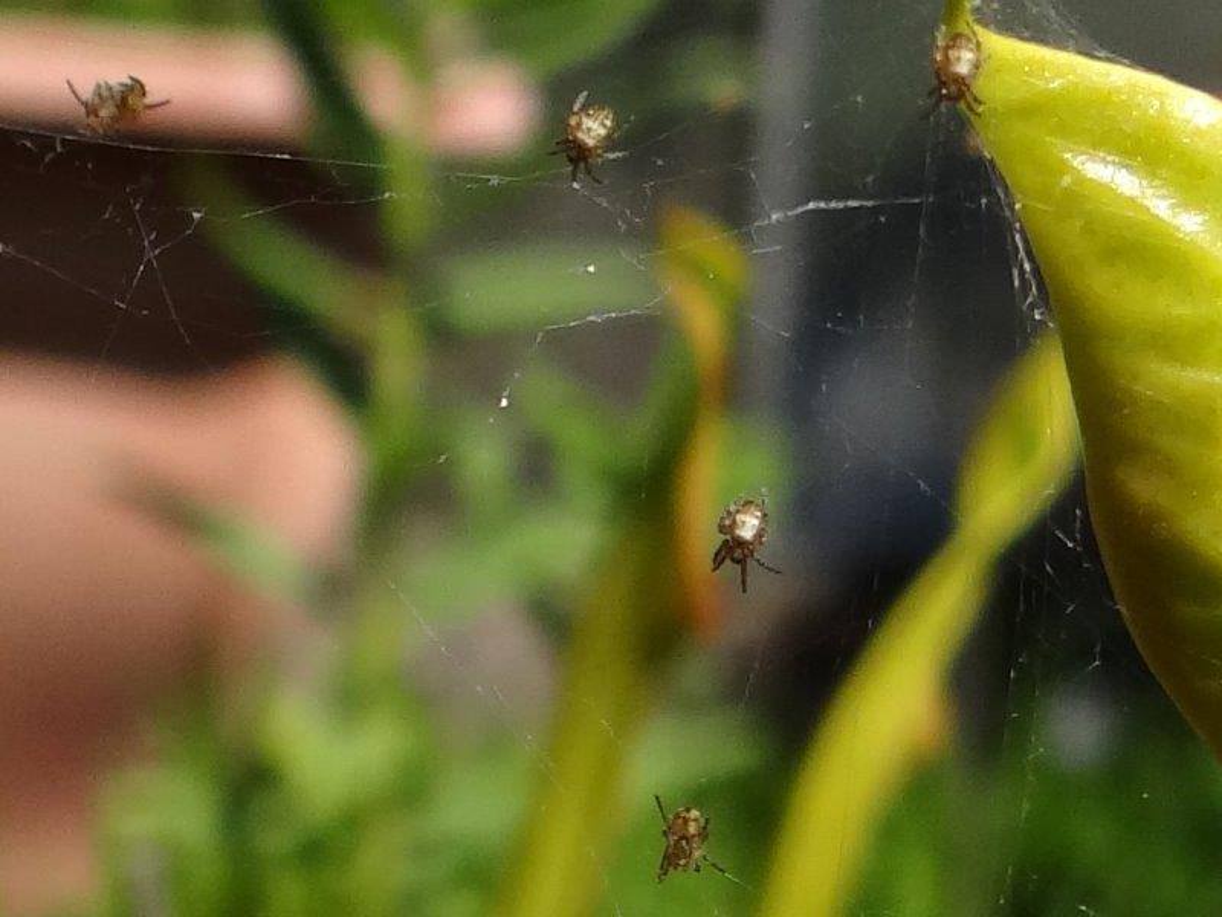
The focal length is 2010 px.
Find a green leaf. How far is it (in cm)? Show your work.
Location: (541, 288)
Opposite edges: (443, 297), (651, 280)
Apparent size = sqrt((651 - 443)**2 + (297 - 280)**2) = 209 px
Actual size ~ 2.2 cm
Distance from the camera = focal length * actual size / apparent size = 2010 * 2.2 / 209 = 21.2 cm
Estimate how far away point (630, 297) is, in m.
0.207
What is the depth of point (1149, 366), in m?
0.150
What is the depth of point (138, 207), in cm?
18.7
